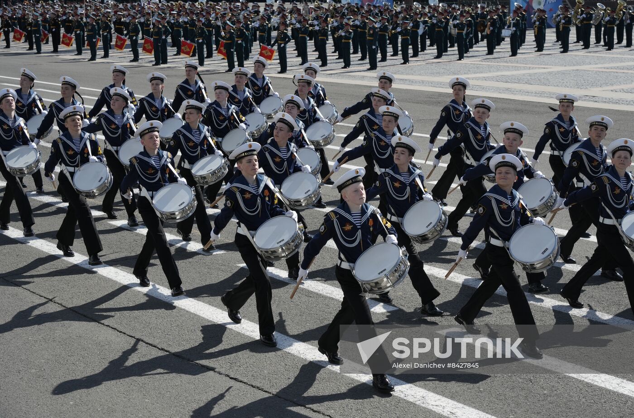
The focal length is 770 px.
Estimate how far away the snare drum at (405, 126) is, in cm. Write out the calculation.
Opposite edges: (407, 114), (407, 136)
Actual size ~ 39.7 cm
Size in pixels = 136 - 114 = 22 px
Depth = focal length * actual size / size in pixels = 770 * 39.7 / 22 = 1389.5 cm
